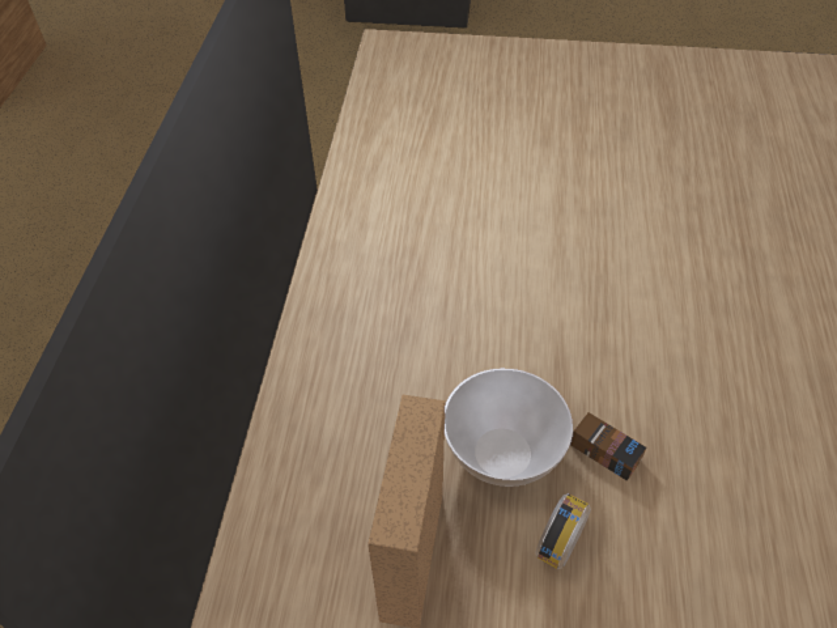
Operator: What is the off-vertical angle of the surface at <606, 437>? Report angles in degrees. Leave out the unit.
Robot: 90
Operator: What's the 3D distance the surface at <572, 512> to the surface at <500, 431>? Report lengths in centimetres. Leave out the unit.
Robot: 18.9
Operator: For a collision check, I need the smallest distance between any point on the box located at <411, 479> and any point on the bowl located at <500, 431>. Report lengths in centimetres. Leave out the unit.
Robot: 2.0
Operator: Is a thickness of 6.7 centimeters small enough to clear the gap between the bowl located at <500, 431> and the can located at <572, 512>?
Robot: No
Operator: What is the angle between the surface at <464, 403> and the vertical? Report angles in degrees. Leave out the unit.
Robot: 24
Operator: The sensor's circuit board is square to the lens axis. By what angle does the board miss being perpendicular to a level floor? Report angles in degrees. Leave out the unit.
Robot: 51
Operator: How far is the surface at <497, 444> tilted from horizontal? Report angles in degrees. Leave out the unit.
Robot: 0
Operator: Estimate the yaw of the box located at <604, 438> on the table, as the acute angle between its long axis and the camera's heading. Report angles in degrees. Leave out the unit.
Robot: 51
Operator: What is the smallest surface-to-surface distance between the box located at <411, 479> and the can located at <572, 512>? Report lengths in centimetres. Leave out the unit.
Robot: 12.2
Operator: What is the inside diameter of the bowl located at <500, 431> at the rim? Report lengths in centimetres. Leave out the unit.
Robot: 15.8
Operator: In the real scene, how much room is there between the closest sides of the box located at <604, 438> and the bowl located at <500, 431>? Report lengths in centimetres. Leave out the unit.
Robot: 2.3
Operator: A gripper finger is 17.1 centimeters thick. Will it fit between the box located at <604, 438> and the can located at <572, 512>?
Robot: No
